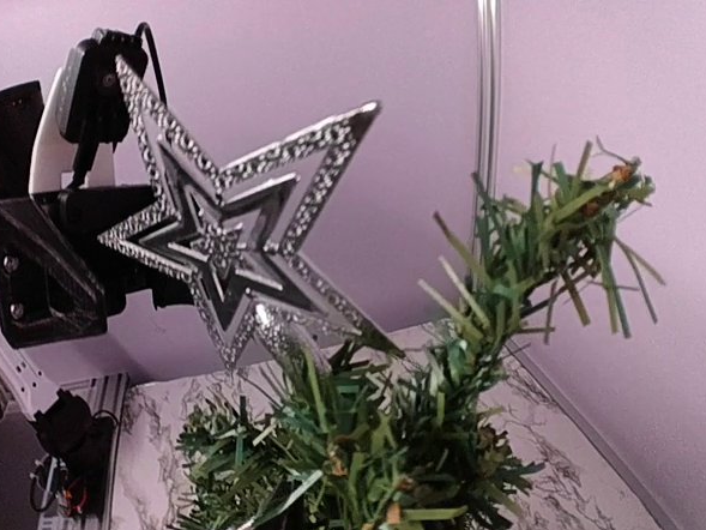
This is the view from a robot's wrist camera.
The gripper must shift which way to line up with the star located at 237,275, left or right? Reply in plain English.
To center on the star located at 237,275, the arm must translate left.
depth of the star located at 237,275
Reply in plain English.
Looking through the camera, the star located at 237,275 is about 12.3 cm away.
